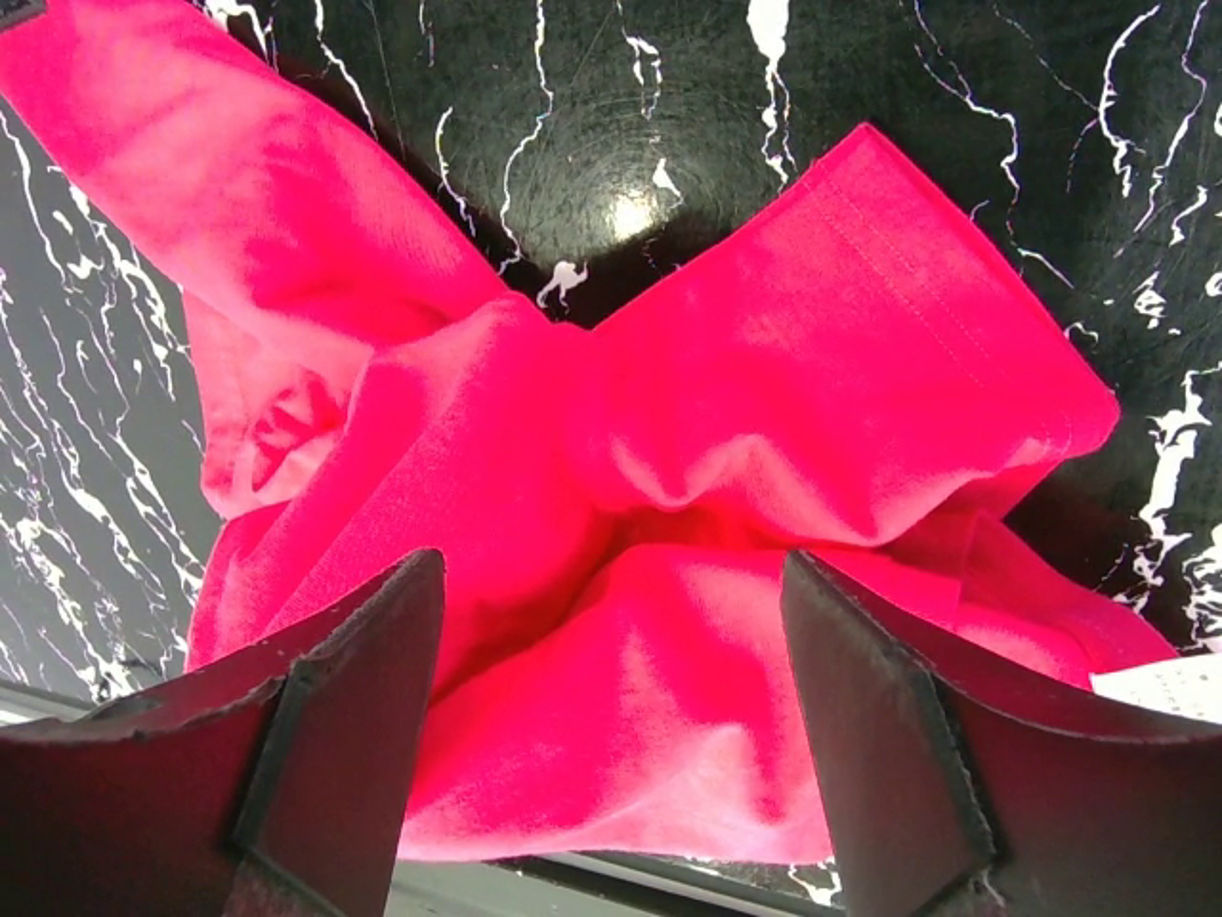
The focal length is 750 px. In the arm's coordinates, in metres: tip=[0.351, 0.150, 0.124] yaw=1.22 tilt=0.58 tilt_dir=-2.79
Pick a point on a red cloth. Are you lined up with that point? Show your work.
Red cloth: at (846, 386)
Going straight down, the gripper lands at: (704, 445)
Error right in the picture ≈ 0.033 m
Error up in the picture ≈ 0.012 m
Picture right, in the arm's axes = (cos(yaw), sin(yaw)) = (cos(1.22), sin(1.22)) = (0.344, 0.939)
Picture up, in the arm's axes = (-sin(yaw), cos(yaw)) = (-0.939, 0.344)
Move = error right × picture right + error up × picture up = 0.033 × (0.344, 0.939) + 0.012 × (-0.939, 0.344) = (0.000, 0.035) m
Goal = tip + move = (0.351, 0.150) + (0.000, 0.035) = (0.351, 0.185) m
Distance to move = √(0.000² + 0.035²) = 0.035 m
Lined up (within 0.02 m)? 0.035 ≥ 0.02, so no
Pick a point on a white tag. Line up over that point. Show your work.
White tag: at (1177, 686)
Going straight down, the gripper lands at: (704, 445)
Error right in the picture ≈ 0.118 m
Error up in the picture ≈ -0.040 m
Picture right, in the arm's axes = (cos(yaw), sin(yaw)) = (cos(1.22), sin(1.22)) = (0.344, 0.939)
Picture up, in the arm's axes = (-sin(yaw), cos(yaw)) = (-0.939, 0.344)
Move = error right × picture right + error up × picture up = 0.118 × (0.344, 0.939) + (-0.040) × (-0.939, 0.344) = (0.078, 0.097) m
Goal = tip + move = (0.351, 0.150) + (0.078, 0.097) = (0.429, 0.247) m
Distance to move = √(0.078² + 0.097²) = 0.124 m
Lined up before the move (within 0.02 m)? 0.124 ≥ 0.02, so no
